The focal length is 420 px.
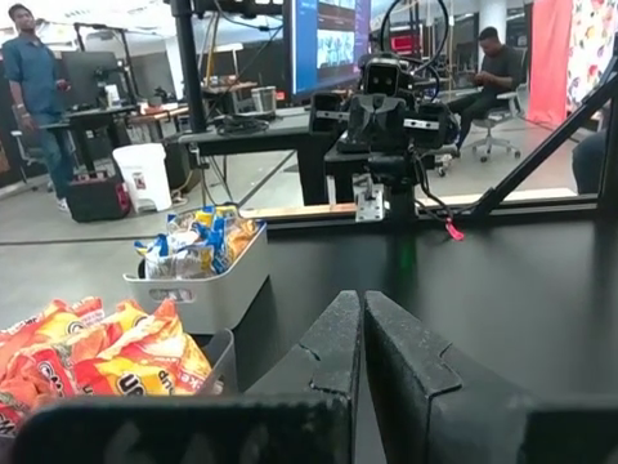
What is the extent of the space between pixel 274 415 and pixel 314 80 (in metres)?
1.15

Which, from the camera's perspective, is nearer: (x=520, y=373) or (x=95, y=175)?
(x=520, y=373)

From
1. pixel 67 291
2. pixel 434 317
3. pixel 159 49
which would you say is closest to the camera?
pixel 434 317

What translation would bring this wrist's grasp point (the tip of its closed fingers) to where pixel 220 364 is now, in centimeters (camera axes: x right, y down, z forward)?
(-8.6, 8.8, 23.2)

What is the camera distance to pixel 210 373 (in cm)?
33.2

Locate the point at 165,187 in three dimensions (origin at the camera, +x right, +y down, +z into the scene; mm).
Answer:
(-1391, -430, 4100)

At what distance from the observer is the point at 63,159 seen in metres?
4.15

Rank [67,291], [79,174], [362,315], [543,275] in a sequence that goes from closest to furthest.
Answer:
1. [362,315]
2. [543,275]
3. [67,291]
4. [79,174]

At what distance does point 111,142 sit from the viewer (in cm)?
458.9

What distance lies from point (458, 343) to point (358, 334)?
1.324 feet

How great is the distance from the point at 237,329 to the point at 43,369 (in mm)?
250

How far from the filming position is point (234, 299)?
51.5 cm

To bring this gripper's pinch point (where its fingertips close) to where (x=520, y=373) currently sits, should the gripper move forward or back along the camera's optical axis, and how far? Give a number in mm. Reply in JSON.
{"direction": "forward", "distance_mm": 278}

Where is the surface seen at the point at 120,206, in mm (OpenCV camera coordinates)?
(-1805, -240, 4051)

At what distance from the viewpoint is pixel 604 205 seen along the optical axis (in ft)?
2.24

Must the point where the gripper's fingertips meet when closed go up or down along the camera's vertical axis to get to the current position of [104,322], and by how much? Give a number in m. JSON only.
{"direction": "down", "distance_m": 0.055}

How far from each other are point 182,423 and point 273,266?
2.119 ft

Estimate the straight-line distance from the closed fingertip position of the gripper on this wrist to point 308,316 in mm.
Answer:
427

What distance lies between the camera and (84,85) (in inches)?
167.08

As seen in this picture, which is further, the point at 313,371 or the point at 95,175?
the point at 95,175

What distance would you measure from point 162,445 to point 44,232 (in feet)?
15.07

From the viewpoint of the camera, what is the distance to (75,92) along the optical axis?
4.16 meters

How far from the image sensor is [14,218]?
453.3 cm

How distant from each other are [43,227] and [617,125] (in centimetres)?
463.6

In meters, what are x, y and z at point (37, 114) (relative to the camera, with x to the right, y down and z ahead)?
(-2.445, -1.063, 3.828)

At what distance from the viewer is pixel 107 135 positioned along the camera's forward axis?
15.107 ft

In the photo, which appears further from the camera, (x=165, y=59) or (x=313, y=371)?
(x=165, y=59)
